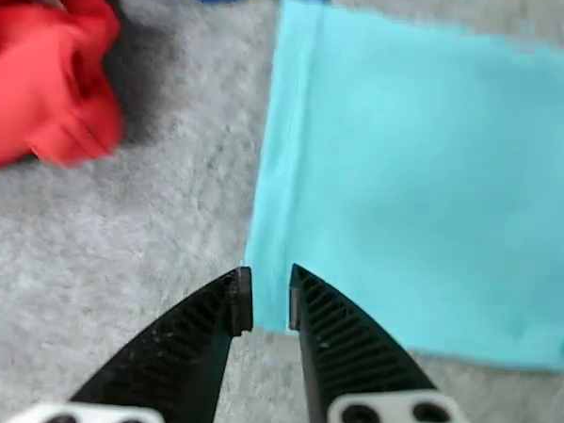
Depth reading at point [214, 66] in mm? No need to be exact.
Approximately 194 mm.
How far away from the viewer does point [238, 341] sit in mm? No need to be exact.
Approximately 210 mm.
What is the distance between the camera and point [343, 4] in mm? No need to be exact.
Approximately 201 mm.
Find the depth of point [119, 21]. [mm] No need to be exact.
Approximately 183 mm.
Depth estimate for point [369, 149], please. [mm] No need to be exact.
Approximately 200 mm.
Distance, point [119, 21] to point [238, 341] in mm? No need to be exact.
Approximately 156 mm.
